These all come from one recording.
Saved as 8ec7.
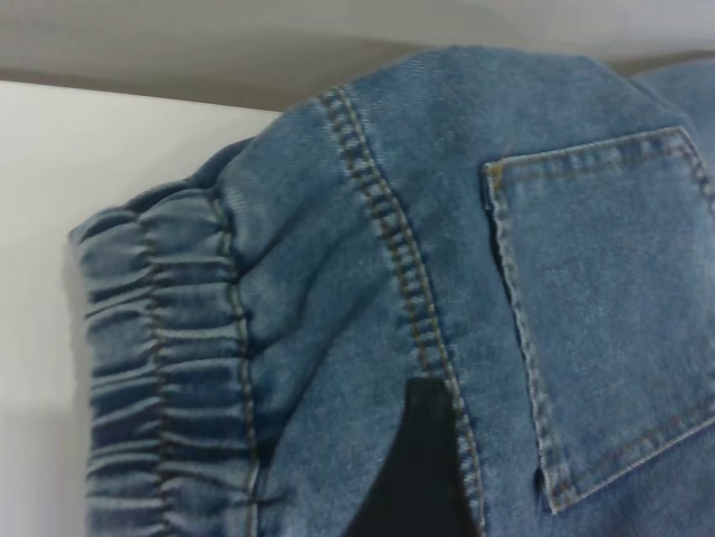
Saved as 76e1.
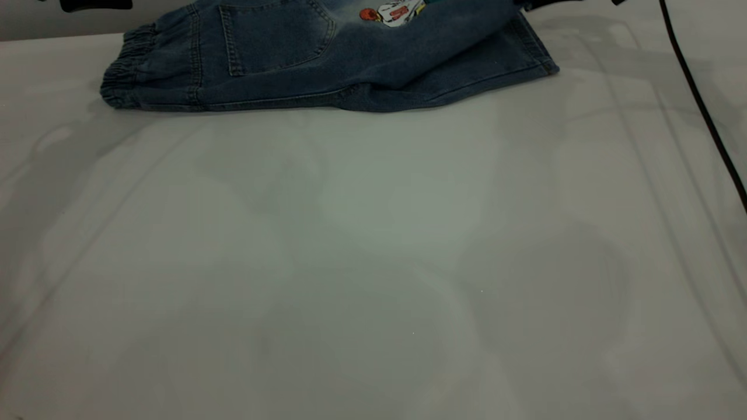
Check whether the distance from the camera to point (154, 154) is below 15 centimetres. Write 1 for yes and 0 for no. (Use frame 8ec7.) 0
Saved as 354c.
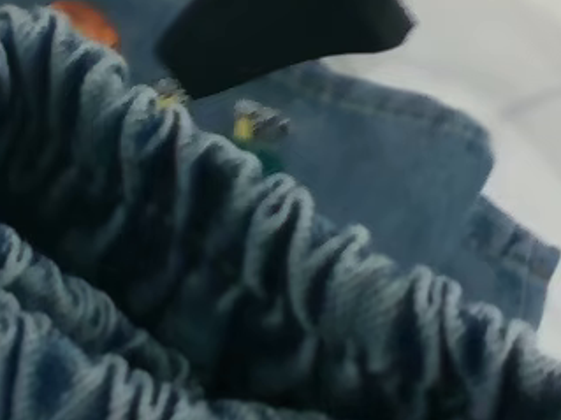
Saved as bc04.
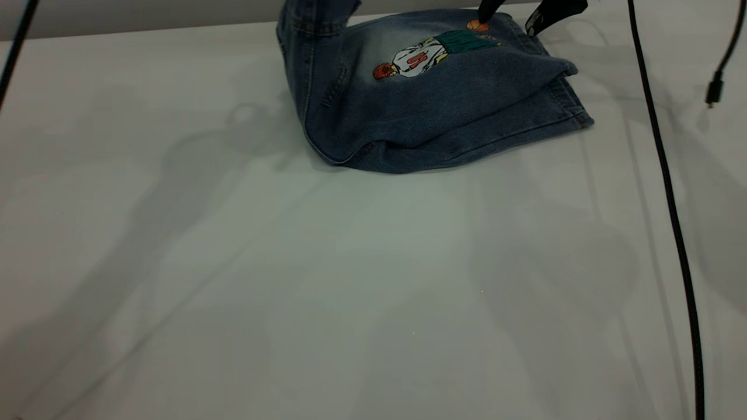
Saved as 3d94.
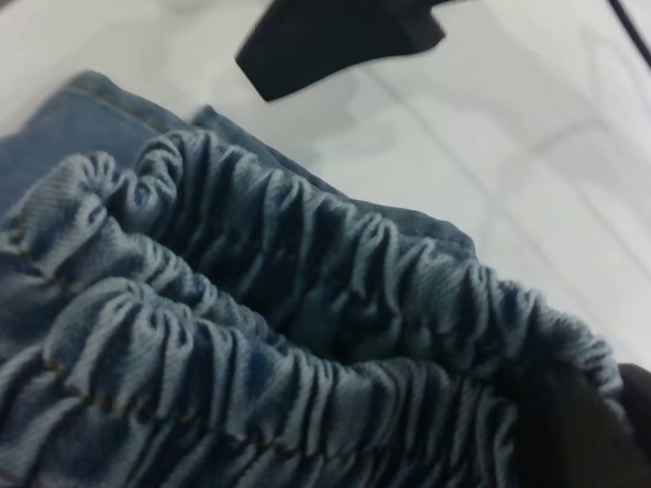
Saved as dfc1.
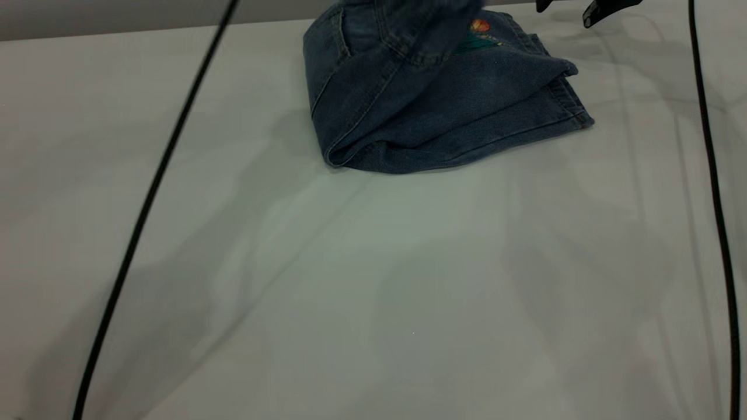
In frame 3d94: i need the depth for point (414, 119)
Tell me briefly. About 31.9 centimetres.
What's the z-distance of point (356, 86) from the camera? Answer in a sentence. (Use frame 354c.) That's 37.1 centimetres.
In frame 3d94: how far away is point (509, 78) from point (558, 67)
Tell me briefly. Just about 3.7 centimetres.
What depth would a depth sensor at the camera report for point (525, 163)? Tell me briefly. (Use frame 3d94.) Somewhere near 33.3 centimetres.
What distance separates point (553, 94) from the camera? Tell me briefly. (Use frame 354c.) 44.5 centimetres.
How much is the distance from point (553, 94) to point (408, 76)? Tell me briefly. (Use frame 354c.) Close to 6.5 centimetres.
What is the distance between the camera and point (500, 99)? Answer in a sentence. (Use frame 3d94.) I'd estimate 34.5 centimetres.
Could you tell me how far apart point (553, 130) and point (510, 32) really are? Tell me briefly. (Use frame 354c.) Estimated: 4.5 centimetres.
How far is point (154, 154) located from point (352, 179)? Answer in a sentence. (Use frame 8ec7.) They're about 6.9 centimetres apart.
